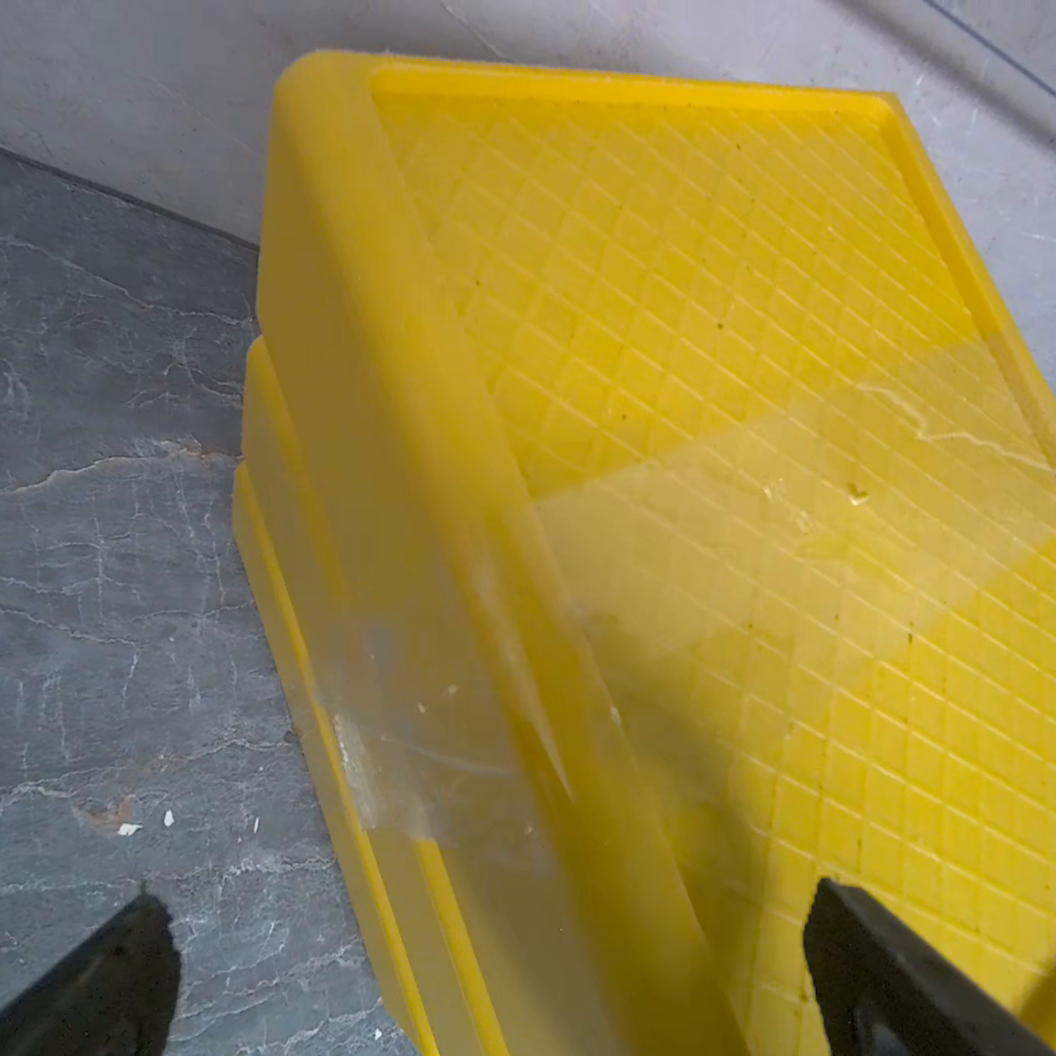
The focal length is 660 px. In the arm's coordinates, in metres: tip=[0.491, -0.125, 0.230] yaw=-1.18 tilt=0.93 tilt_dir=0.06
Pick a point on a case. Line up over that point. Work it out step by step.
Case: pixel (730, 409)
Spot straight below the gripper: (294, 884)
Offset right in the picture ≈ 0.043 m
Offset up in the picture ≈ 0.086 m
Picture right, in the arm's axes = (cos(yaw), sin(yaw)) = (cos(-1.18), sin(-1.18)) = (0.381, -0.925)
Picture up, in the arm's axes = (-sin(yaw), cos(yaw)) = (0.925, 0.381)
Move = offset right × picture right + offset up × picture up = 0.043 × (0.381, -0.925) + 0.086 × (0.925, 0.381) = (0.096, -0.007) m
New position = tip + move = (0.491, -0.125) + (0.096, -0.007) = (0.587, -0.132) m
Length of the move = √(0.096² + (-0.007)²) = 0.096 m
Lined up to begin with (within 0.02 m)? 0.096 ≥ 0.02, so no
